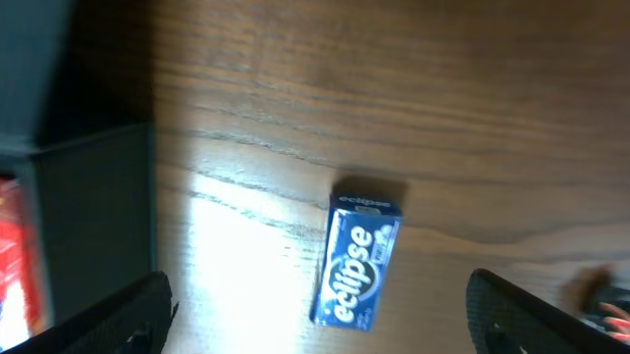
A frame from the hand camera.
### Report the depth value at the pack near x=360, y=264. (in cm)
17.9

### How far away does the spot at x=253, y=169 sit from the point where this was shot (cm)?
18.8

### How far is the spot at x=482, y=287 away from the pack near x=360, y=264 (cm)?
9.9

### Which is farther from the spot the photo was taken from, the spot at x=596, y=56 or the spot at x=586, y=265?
spot at x=586, y=265

